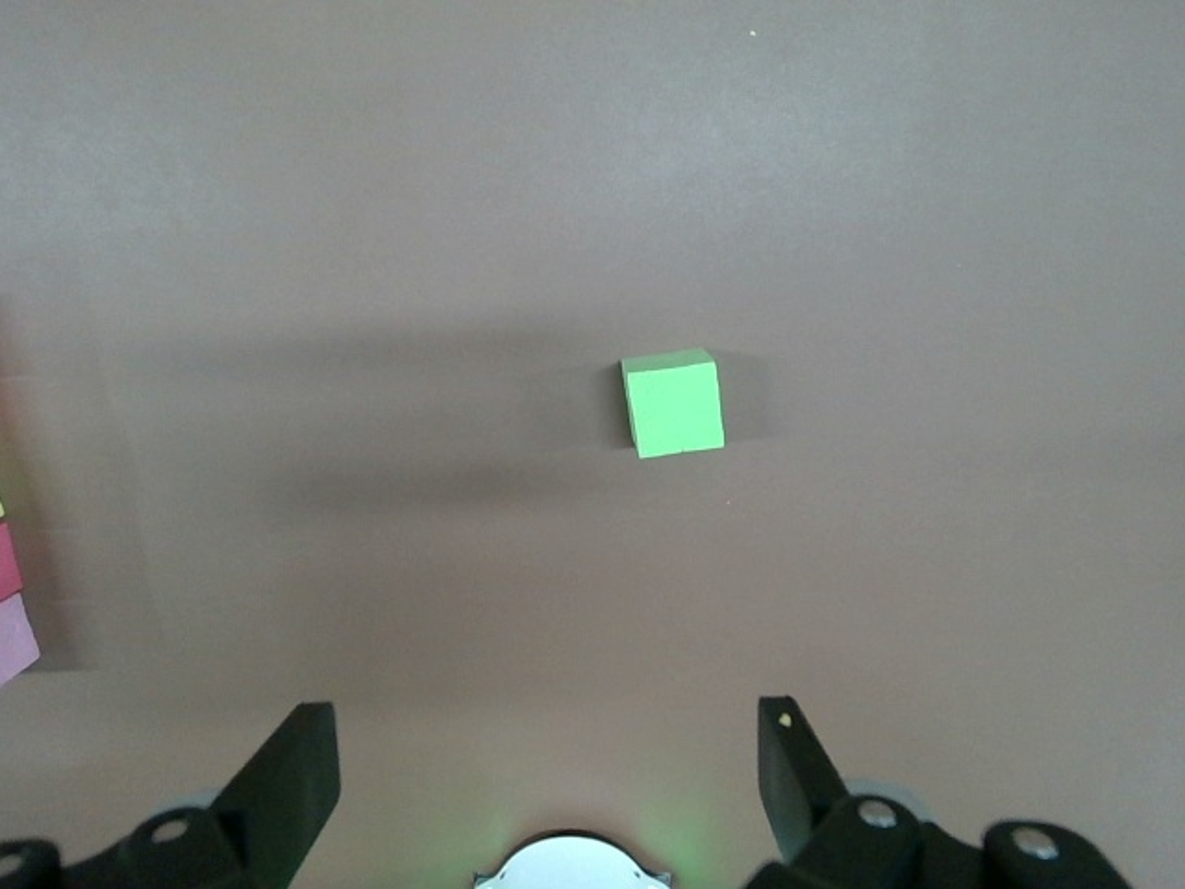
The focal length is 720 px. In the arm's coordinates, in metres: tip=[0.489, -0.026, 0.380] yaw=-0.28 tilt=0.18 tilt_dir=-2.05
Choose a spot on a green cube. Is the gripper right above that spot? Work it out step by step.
Green cube: pixel (673, 389)
Spot straight below the gripper: (595, 378)
Error right in the image ≈ 0.053 m
Error up in the image ≈ 0.003 m
Image right, in the arm's axes = (cos(yaw), sin(yaw)) = (cos(-0.28), sin(-0.28)) = (0.961, -0.276)
Image up, in the arm's axes = (-sin(yaw), cos(yaw)) = (0.276, 0.961)
Move = error right · image right + error up · image up = 0.053 · (0.961, -0.276) + 0.003 · (0.276, 0.961) = (0.052, -0.012) m
New position = tip + move = (0.489, -0.026) + (0.052, -0.012) = (0.541, -0.038) m
Distance to move = √(0.052² + (-0.012)²) = 0.053 m
Lined up (within 0.02 m)? 0.053 ≥ 0.02, so no
